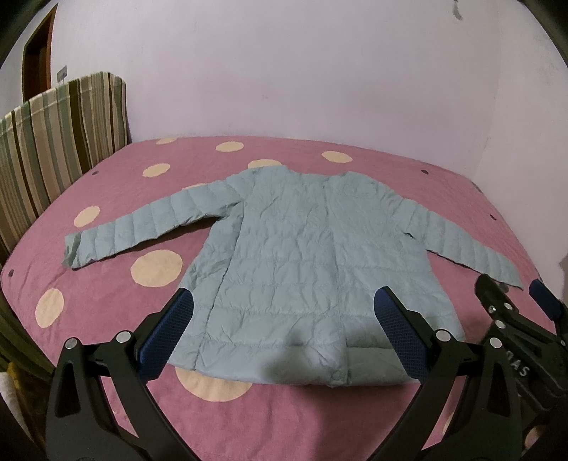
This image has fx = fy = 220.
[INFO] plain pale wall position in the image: [284, 71]
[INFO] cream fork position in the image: not in view
